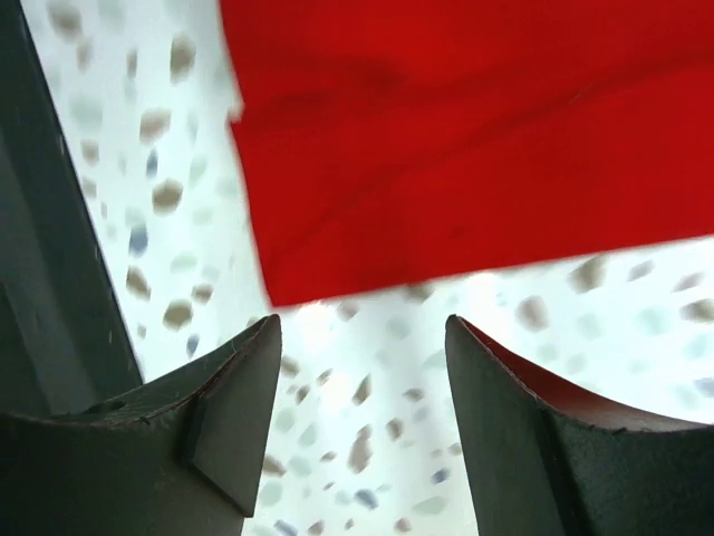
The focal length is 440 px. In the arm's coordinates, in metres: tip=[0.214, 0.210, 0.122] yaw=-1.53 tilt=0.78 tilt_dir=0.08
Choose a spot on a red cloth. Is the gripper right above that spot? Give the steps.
Red cloth: at (422, 140)
Spot straight below the gripper: (371, 287)
Gap right in the image: about 0.028 m
Gap up in the image: about 0.082 m
Image right, in the arm's axes = (cos(yaw), sin(yaw)) = (cos(-1.53), sin(-1.53)) = (0.041, -0.999)
Image up, in the arm's axes = (-sin(yaw), cos(yaw)) = (0.999, 0.041)
Move = gap right * image right + gap up * image up = 0.028 * (0.041, -0.999) + 0.082 * (0.999, 0.041) = (0.083, -0.025) m
Target = tip + move = (0.214, 0.210) + (0.083, -0.025) = (0.297, 0.185) m
Length of the move = sqrt(0.083^2 + (-0.025)^2) = 0.087 m
Lined up (within 0.02 m)? 0.087 >= 0.02, so no
